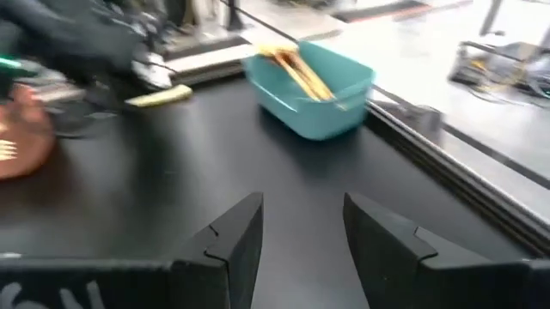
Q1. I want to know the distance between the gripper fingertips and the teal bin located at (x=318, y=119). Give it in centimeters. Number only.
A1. 29.5

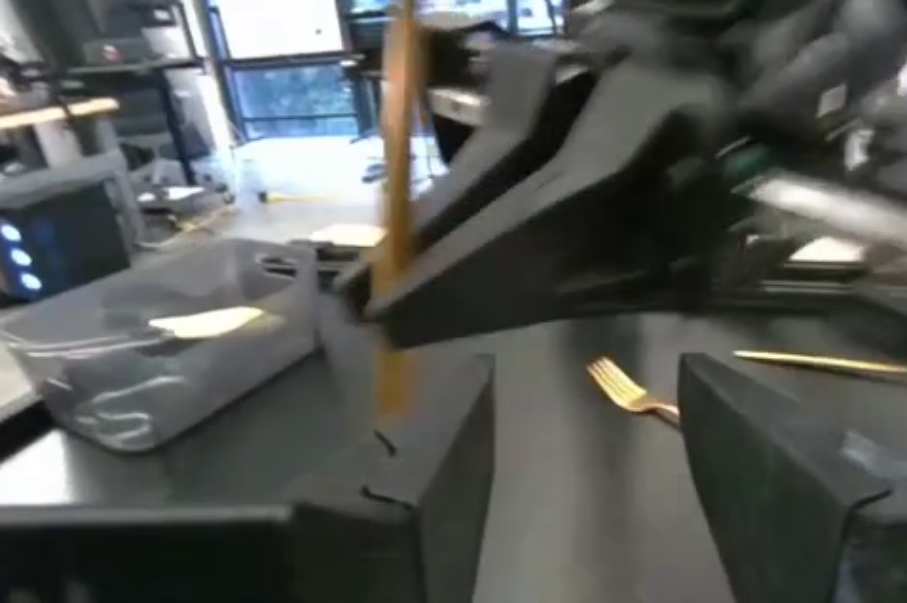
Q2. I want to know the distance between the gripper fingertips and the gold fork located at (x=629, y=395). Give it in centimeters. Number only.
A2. 32.6

